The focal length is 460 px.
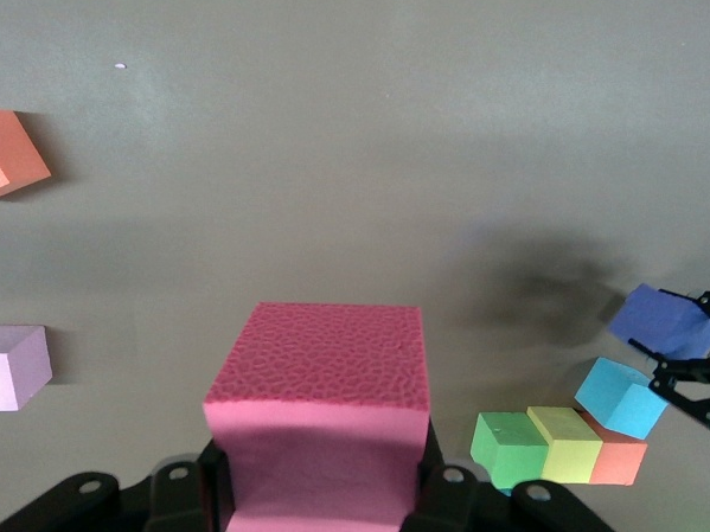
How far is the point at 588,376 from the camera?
0.549 m

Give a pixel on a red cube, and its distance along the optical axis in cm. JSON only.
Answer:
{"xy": [320, 429], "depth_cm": 11.7}

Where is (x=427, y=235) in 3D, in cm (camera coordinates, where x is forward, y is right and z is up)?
(47.4, 7.4, 3.2)

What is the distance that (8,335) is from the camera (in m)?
0.433

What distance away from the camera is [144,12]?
38.8 cm

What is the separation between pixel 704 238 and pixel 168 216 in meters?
0.579

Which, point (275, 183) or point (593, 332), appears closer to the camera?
point (275, 183)

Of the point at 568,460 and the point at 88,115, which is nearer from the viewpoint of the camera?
the point at 88,115

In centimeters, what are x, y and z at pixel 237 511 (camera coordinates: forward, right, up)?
(13.2, -3.4, -7.2)

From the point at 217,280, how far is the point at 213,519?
36.1cm

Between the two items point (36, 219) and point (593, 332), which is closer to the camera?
point (36, 219)

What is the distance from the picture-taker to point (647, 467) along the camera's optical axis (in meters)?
0.607

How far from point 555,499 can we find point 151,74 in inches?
17.07

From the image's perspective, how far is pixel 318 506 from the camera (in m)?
0.128

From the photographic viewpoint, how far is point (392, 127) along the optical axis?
1.439 feet

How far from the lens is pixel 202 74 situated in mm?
406

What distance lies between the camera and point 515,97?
1.455 ft

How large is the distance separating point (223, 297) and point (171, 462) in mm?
363
